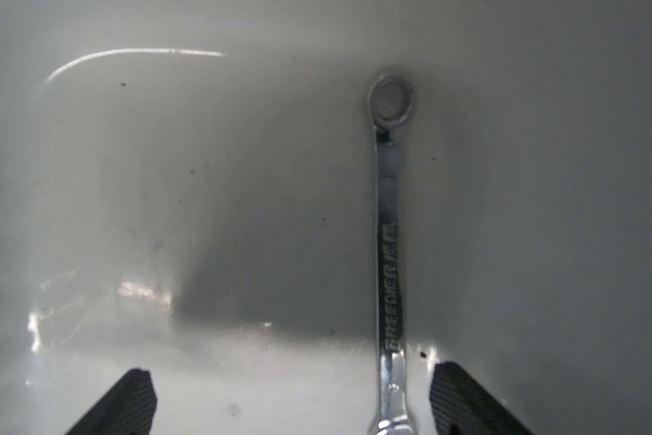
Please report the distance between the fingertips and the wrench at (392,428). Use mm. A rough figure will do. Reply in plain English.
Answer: The gap from the gripper tips to the wrench is around 57 millimetres.
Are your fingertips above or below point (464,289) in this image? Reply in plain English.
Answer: In the image, the fingertips are below point (464,289).
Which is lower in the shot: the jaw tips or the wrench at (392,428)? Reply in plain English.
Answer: In the shot, the wrench at (392,428) appears lower than the jaw tips.
